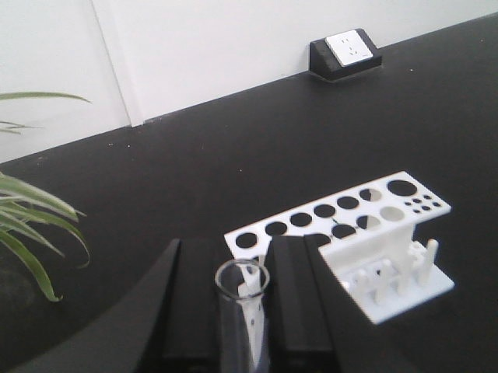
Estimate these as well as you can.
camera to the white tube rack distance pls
37.3 cm
